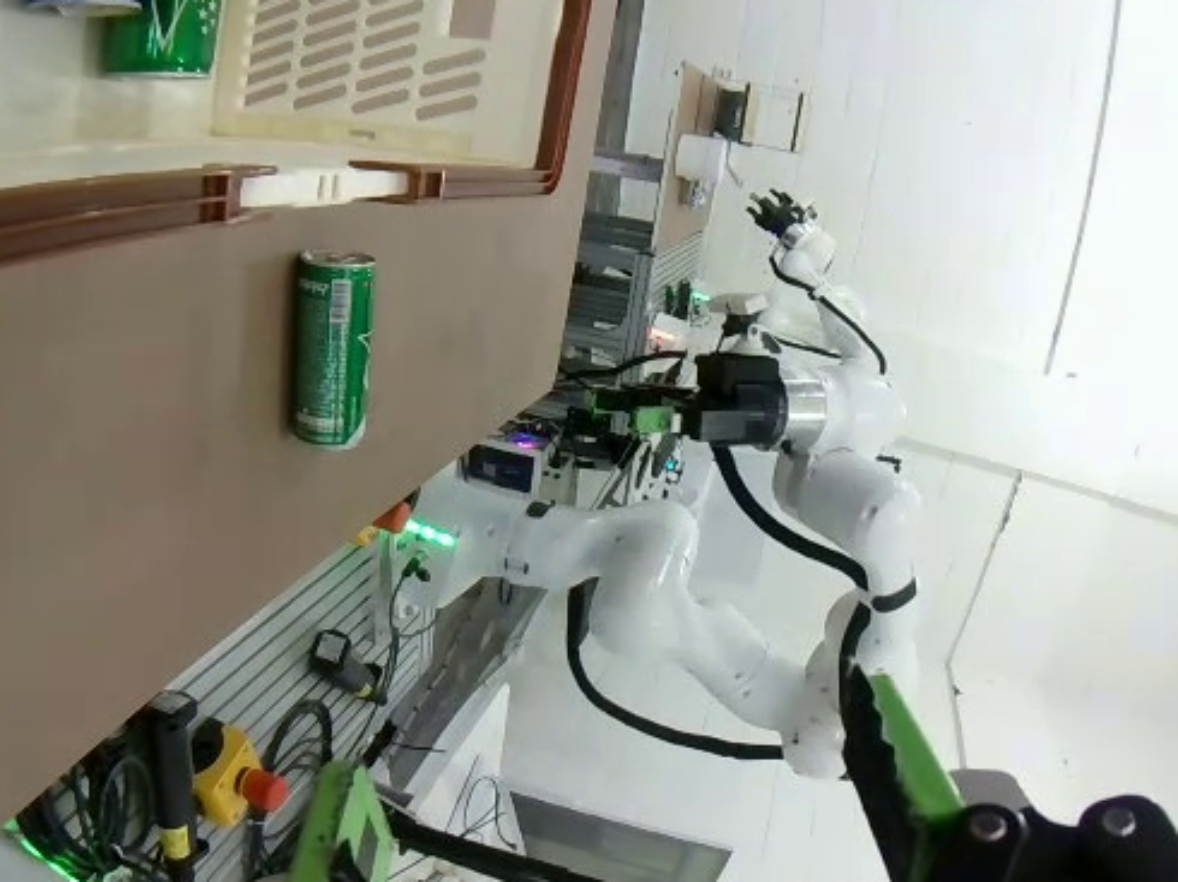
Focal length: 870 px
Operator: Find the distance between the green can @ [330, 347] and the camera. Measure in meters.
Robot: 0.569
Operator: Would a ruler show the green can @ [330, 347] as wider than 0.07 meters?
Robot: no
